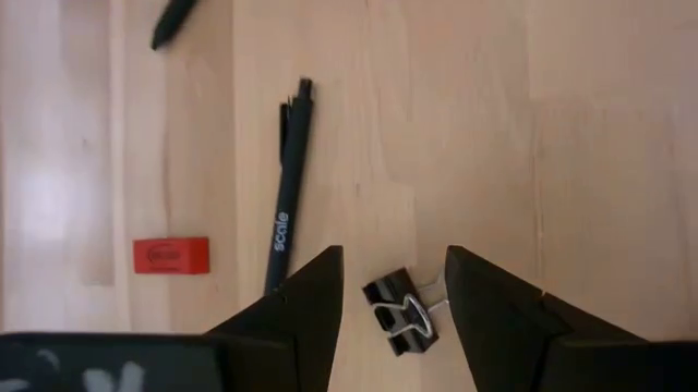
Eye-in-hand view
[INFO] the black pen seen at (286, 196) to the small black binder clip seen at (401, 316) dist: 7.1 cm
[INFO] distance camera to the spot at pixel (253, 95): 17.5 cm
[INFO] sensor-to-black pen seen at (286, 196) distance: 15.7 cm
